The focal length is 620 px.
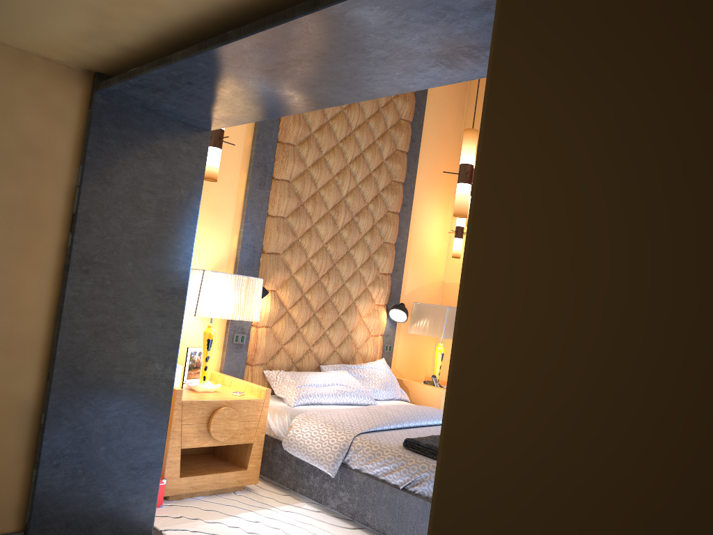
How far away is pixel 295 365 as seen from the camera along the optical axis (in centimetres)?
512

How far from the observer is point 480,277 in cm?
52

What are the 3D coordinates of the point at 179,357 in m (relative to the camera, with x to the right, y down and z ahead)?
(-1.27, 0.56, 4.44)

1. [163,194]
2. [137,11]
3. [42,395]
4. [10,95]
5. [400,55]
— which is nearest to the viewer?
[400,55]

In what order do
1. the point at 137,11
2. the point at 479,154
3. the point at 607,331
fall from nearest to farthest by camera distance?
1. the point at 607,331
2. the point at 479,154
3. the point at 137,11

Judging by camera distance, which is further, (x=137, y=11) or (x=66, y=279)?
(x=66, y=279)

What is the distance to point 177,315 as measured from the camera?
3.04 m

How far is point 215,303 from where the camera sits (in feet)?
12.9

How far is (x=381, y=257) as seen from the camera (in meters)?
5.71

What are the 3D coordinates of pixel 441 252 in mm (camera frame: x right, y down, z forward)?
(890, -294, 6492)

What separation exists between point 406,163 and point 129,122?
3.44m

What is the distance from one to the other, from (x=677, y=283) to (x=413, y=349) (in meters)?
5.93

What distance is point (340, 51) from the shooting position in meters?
1.89

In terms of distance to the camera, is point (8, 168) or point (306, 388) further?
point (306, 388)

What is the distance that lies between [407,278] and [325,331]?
47.5 inches

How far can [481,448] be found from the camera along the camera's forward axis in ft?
1.64

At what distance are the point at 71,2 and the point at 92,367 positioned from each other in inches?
59.7

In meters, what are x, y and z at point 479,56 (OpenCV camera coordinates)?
(0.36, -0.65, 1.79)

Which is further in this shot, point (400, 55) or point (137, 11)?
point (137, 11)

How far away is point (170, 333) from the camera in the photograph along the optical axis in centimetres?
302

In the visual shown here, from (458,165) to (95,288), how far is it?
15.2 feet

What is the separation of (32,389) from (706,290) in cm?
279

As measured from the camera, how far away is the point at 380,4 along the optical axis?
1559 millimetres
